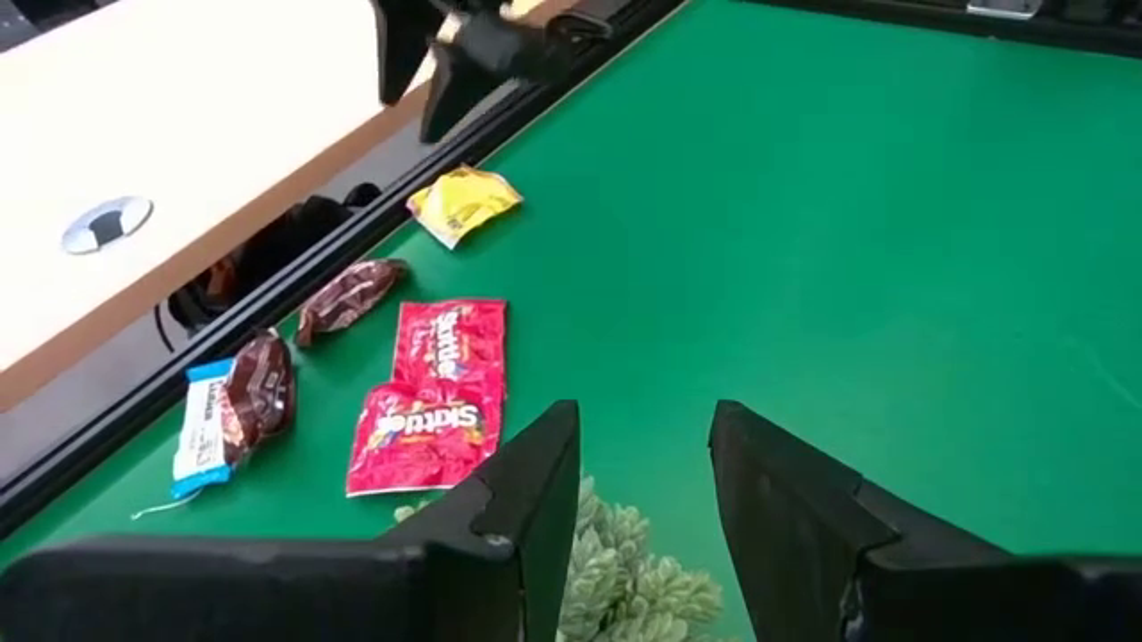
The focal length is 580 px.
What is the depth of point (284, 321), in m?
0.413
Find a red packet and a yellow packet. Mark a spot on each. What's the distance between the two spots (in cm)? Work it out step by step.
Red packet: pixel (430, 421), depth ≈ 32.5 cm
Yellow packet: pixel (470, 195), depth ≈ 44.8 cm
Difference in the image plane ≈ 15.5 cm
Depth difference = 44.8 - 32.5 = 12.3 cm
Total distance = √(difference in the image plane² + depth difference²) = √(15.5² + 12.3²) = 19.8 cm
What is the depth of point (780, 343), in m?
0.335
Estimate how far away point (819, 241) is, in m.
0.381
